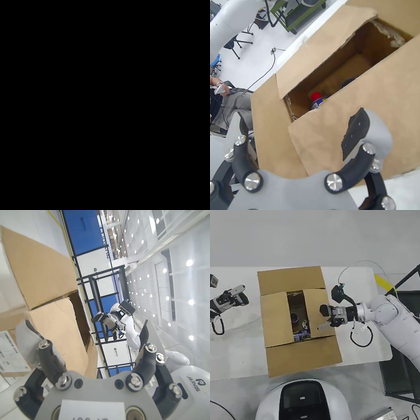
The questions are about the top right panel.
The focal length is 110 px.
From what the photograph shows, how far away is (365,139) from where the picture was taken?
0.076 m

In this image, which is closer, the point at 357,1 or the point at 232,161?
the point at 232,161

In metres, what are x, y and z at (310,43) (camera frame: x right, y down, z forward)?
(-0.013, -0.151, 0.269)

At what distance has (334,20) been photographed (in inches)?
9.87

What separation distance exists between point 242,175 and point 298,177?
0.508ft

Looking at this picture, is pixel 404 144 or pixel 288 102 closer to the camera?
pixel 404 144

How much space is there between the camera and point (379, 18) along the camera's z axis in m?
0.195

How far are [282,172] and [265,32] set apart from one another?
116.30 inches

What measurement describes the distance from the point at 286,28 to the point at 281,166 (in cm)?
186.4

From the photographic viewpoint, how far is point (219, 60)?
308.0cm

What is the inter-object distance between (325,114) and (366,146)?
0.119 meters

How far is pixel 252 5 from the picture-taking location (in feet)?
0.887

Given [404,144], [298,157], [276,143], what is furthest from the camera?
[276,143]

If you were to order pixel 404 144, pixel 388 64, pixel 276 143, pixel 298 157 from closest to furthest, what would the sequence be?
pixel 404 144
pixel 388 64
pixel 298 157
pixel 276 143

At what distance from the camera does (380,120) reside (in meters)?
0.087

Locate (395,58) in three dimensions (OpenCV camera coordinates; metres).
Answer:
(0.115, -0.066, 0.164)

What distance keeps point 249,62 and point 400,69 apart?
2.770m

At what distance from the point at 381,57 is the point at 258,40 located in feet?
9.640

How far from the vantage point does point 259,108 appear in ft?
0.969

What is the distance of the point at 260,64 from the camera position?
1.975 m

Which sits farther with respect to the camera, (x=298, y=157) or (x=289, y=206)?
(x=298, y=157)

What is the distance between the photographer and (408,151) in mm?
128

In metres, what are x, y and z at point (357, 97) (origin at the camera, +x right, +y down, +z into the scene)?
(0.063, -0.011, 0.173)
